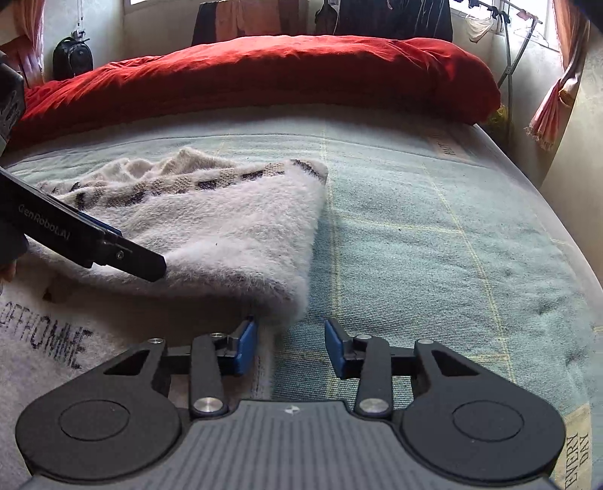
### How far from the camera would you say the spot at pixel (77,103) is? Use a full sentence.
The camera depth at the spot at pixel (77,103) is 526 millimetres.

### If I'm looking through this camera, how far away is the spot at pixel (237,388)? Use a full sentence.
The spot at pixel (237,388) has a depth from the camera of 146 millimetres.

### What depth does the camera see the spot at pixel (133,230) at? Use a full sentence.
The camera sees the spot at pixel (133,230) at a depth of 232 millimetres.

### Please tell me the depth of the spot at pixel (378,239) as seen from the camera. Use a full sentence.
The spot at pixel (378,239) lies at roughly 263 millimetres from the camera.

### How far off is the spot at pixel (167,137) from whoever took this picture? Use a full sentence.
The spot at pixel (167,137) has a depth from the camera of 446 millimetres.

